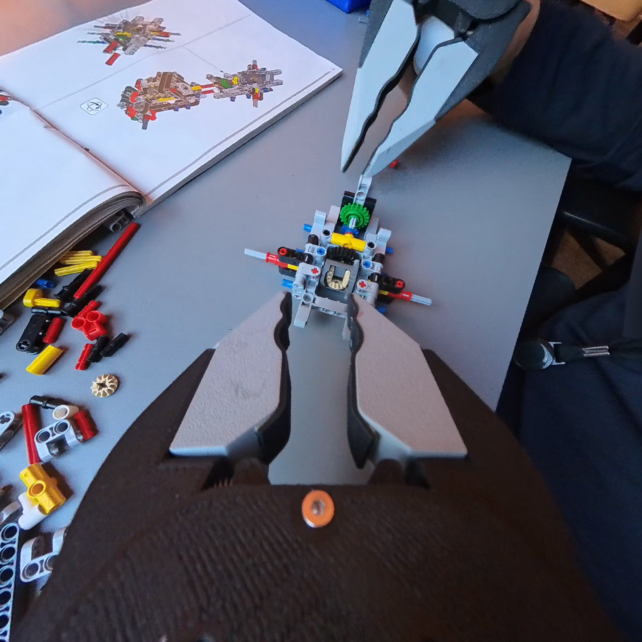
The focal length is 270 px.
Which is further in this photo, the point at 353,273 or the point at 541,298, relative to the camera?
the point at 541,298

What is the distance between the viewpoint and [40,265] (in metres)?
0.162

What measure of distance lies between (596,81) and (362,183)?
27.6 cm

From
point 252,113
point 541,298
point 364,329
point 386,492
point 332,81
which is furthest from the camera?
point 541,298

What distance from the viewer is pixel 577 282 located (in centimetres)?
116.5

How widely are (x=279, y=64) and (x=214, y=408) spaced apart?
14.06 inches

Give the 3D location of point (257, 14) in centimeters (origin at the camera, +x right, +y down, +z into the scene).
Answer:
(-7.3, -35.2, 30.9)

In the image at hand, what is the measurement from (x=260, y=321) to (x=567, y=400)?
25.8cm

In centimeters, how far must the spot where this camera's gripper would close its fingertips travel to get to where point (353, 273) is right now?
3.8

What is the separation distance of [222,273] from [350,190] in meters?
0.136

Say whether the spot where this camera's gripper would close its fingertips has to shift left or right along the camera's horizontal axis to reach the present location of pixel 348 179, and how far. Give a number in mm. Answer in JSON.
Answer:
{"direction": "right", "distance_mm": 25}

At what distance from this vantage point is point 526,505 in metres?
0.054

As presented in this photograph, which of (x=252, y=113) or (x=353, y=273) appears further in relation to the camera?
(x=252, y=113)

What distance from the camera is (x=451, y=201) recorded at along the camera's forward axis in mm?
254

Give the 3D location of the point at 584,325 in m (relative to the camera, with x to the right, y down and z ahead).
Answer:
(0.241, 0.004, 0.247)

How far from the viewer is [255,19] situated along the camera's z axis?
0.990 ft

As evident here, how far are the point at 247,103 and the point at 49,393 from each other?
27.6cm

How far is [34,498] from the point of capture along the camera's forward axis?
128 millimetres

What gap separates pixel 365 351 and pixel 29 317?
0.669 ft

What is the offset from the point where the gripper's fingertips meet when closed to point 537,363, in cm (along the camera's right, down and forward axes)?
(19.4, 5.3, 8.9)

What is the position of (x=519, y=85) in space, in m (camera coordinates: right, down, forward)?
(0.192, -0.229, 0.261)

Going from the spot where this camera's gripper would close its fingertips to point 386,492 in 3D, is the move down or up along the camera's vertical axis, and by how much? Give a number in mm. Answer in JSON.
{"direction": "down", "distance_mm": 48}

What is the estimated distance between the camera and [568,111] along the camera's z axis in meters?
0.269

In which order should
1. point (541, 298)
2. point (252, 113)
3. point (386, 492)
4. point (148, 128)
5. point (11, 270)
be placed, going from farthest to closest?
1. point (541, 298)
2. point (252, 113)
3. point (148, 128)
4. point (11, 270)
5. point (386, 492)

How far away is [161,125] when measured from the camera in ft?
0.738

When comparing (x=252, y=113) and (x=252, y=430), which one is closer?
(x=252, y=430)

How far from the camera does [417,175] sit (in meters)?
0.259
